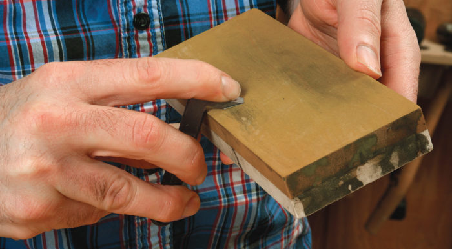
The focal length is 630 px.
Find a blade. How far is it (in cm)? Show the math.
Position in the image: (226, 104)
Edge pixels: (209, 106), (243, 101)
Apparent size = sqrt((243 - 209)**2 + (106 - 101)**2) = 34 px
Real size ~ 1.8 cm
Depth = focal length * real size / apparent size = 630 * 1.8 / 34 = 33.4 cm
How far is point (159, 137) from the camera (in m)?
0.311
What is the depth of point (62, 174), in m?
0.304
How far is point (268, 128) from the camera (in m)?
0.313
